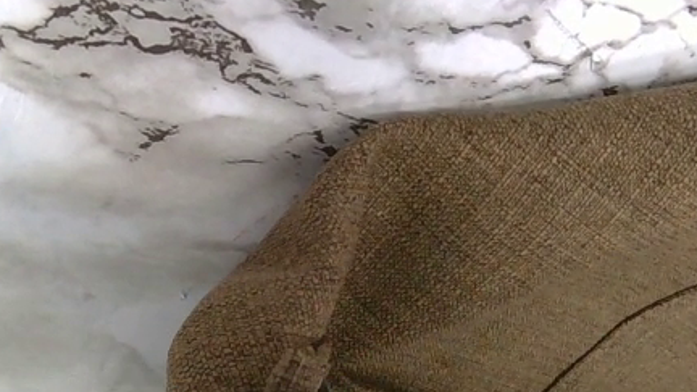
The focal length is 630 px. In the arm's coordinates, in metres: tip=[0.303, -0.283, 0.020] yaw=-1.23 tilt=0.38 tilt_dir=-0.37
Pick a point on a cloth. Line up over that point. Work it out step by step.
Cloth: pixel (562, 292)
Going straight down, the gripper lands at: (271, 348)
Offset right in the picture ≈ 0.074 m
Offset up in the picture ≈ 0.007 m
Picture right, in the arm's axes = (cos(yaw), sin(yaw)) = (cos(-1.23), sin(-1.23)) = (0.334, -0.942)
Picture up, in the arm's axes = (-sin(yaw), cos(yaw)) = (0.942, 0.334)
Move = offset right × picture right + offset up × picture up = 0.074 × (0.334, -0.942) + 0.007 × (0.942, 0.334) = (0.031, -0.067) m
Target = tip + move = (0.303, -0.283) + (0.031, -0.067) = (0.334, -0.350) m
Distance to move = √(0.031² + (-0.067)²) = 0.074 m
Lined up before the move (within 0.02 m)? 0.074 ≥ 0.02, so no
